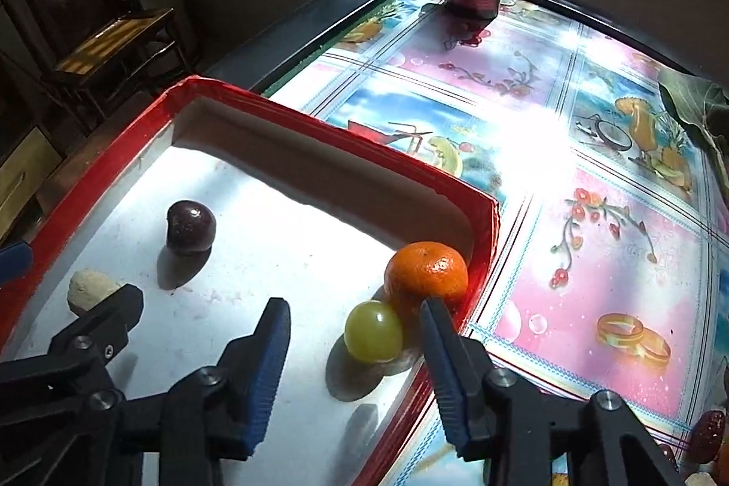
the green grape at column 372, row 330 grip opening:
2.3 cm
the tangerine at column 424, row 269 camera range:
14.0 cm
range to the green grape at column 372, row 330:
13.8 cm
